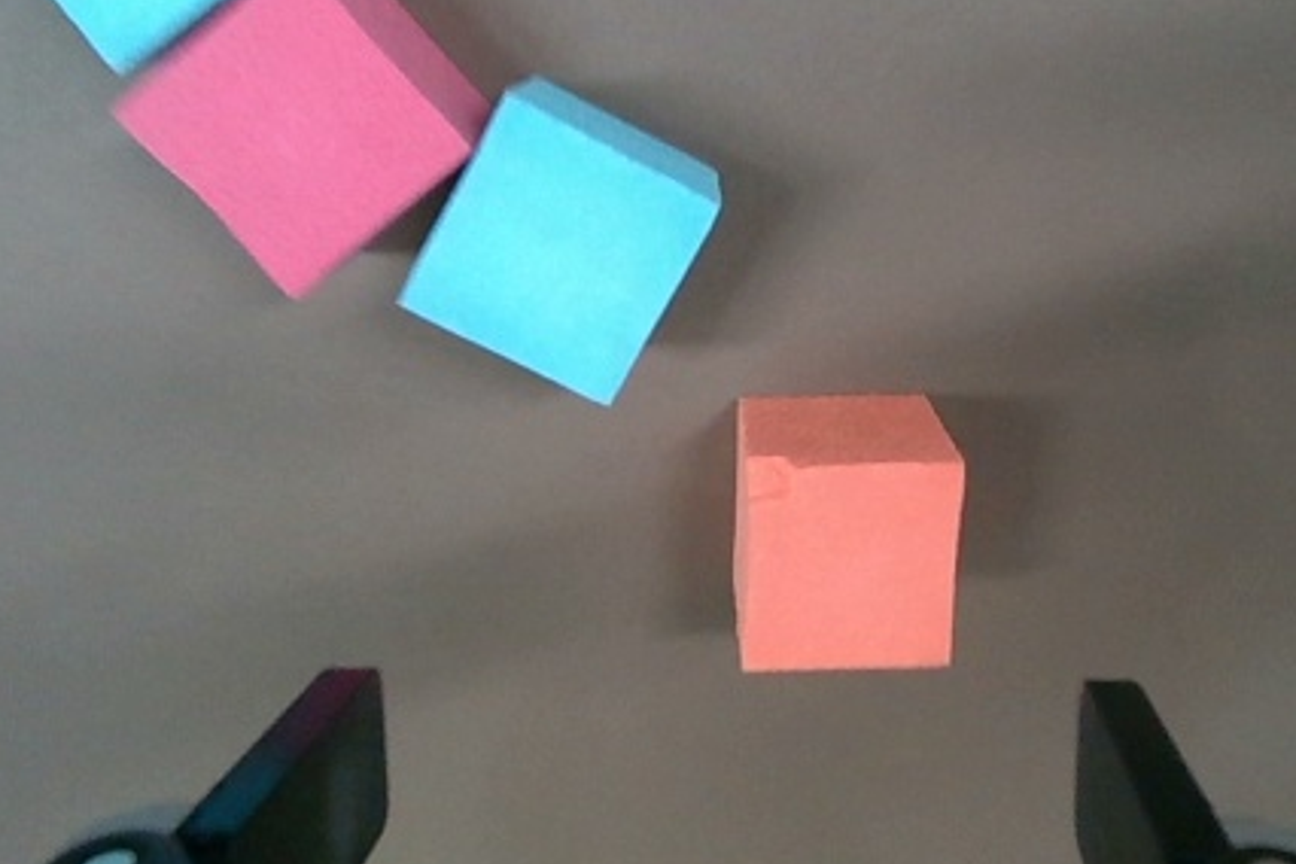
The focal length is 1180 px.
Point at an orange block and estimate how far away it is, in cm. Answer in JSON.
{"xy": [847, 479], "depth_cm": 30.8}
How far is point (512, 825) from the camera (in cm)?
39.5
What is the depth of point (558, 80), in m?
0.335
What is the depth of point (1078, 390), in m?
0.373
